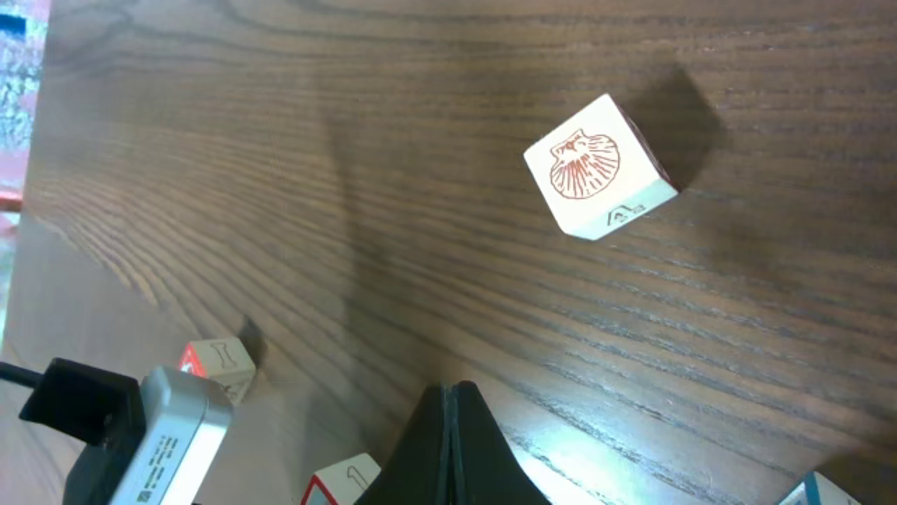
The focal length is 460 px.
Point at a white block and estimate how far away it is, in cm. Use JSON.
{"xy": [603, 181], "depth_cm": 12.6}
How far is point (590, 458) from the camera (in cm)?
15.2
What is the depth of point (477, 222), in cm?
18.5
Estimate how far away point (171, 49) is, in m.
0.379
